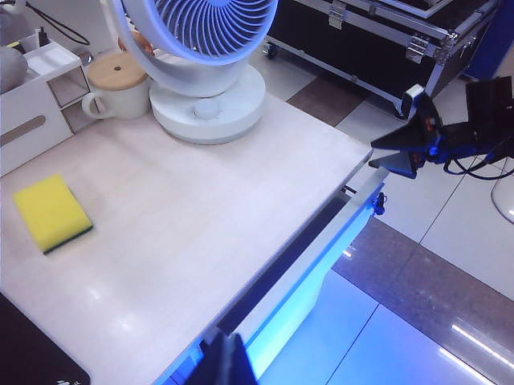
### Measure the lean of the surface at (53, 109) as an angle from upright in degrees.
1

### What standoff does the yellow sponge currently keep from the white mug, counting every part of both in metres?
0.118

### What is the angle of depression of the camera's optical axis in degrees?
51

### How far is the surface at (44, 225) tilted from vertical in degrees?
87

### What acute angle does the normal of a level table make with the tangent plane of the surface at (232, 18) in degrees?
19

